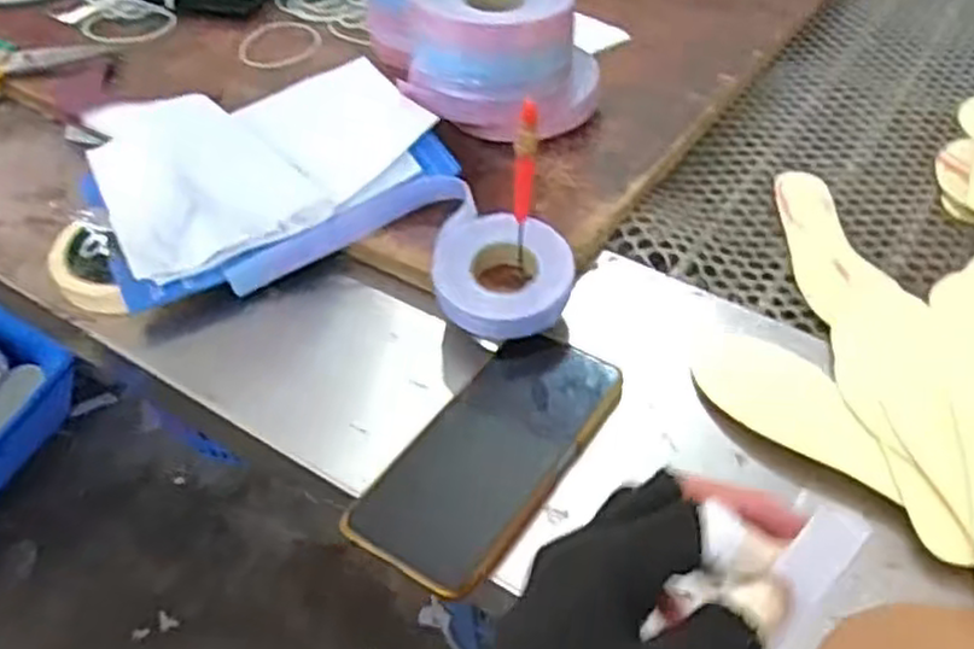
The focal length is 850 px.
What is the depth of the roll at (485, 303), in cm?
50.4
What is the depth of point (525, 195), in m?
0.481
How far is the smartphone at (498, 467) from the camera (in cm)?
44.8
